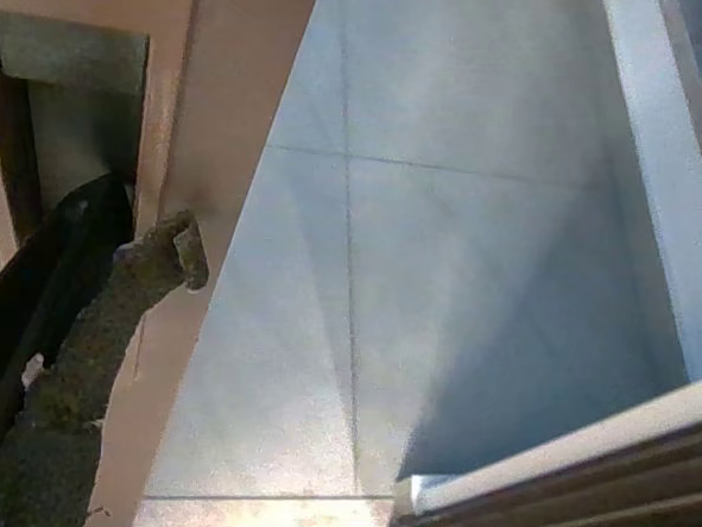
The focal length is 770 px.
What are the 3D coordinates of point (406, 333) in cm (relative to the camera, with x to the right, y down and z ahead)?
(10.8, 13.2, 146.7)

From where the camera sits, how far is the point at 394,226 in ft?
5.08

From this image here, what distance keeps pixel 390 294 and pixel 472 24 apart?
2.560 feet

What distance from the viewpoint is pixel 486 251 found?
160.1 cm

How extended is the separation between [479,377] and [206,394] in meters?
0.52

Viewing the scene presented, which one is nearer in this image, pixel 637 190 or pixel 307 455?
pixel 307 455

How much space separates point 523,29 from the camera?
74.86 inches

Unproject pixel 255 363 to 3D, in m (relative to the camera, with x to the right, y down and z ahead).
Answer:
(-0.164, 0.171, 1.347)

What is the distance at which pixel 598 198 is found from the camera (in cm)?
176.3

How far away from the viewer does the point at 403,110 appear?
167.0 cm

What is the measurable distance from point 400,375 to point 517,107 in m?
0.75

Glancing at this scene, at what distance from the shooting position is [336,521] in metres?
1.29

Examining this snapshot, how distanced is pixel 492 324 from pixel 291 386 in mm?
439

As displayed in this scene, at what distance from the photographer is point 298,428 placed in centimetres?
132.8

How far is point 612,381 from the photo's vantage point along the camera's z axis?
1577 mm

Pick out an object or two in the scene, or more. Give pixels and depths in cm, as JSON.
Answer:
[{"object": "tiled balcony floor", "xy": [427, 192], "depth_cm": 160.7}]
